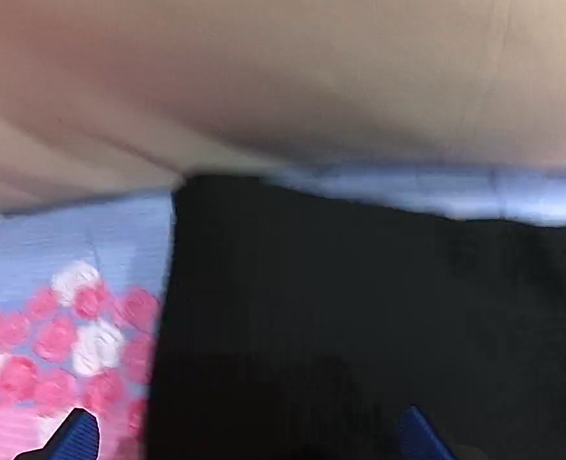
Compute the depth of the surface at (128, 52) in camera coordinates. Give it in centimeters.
Roughly 19.5 cm.
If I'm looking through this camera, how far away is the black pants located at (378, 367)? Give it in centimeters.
Close to 14.9 cm.
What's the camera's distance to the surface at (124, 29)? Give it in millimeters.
Depth: 179 mm.
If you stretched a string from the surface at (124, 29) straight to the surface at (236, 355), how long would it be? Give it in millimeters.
roughly 172 mm
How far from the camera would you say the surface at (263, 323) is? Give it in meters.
Depth: 0.162 m.
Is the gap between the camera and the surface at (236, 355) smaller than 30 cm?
yes
